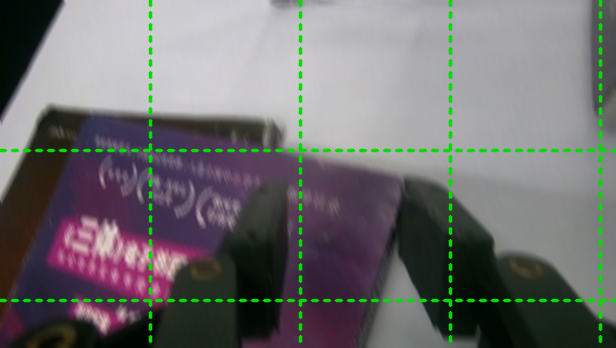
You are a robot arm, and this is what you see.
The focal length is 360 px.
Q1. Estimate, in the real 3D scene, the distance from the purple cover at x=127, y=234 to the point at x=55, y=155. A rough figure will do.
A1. about 12 cm

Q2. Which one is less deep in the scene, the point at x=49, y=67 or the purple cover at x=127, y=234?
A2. the purple cover at x=127, y=234

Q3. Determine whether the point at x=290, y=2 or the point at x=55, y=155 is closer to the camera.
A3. the point at x=290, y=2

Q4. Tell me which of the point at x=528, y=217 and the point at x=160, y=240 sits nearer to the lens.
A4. the point at x=528, y=217

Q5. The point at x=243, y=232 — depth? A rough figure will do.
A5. about 7 cm

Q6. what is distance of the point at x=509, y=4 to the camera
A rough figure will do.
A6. about 12 cm

